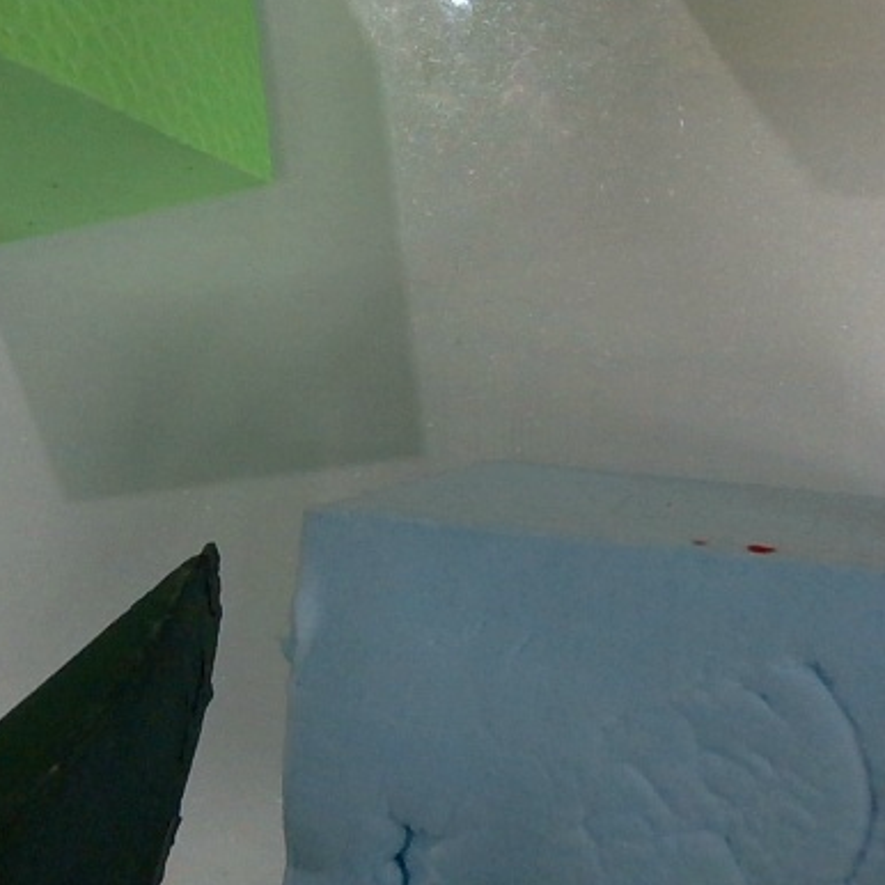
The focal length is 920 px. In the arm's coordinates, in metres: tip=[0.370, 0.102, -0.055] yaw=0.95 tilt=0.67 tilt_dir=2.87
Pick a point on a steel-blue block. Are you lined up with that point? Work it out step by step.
Steel-blue block: at (737, 718)
Spot straight below the gripper: (560, 568)
Error right in the image ≈ 0.018 m
Error up in the image ≈ -0.005 m
Image right, in the arm's axes = (cos(yaw), sin(yaw)) = (cos(0.95), sin(0.95)) = (0.582, 0.813)
Image up, in the arm's axes = (-sin(yaw), cos(yaw)) = (-0.813, 0.582)
Move = error right · image right + error up · image up = 0.018 · (0.582, 0.813) + (-0.005) · (-0.813, 0.582) = (0.015, 0.012) m
Target = tip + move = (0.370, 0.102) + (0.015, 0.012) = (0.385, 0.114) m
Distance to move = √(0.015² + 0.012²) = 0.019 m
Lined up (within 0.02 m)? 0.019 < 0.02, so yes
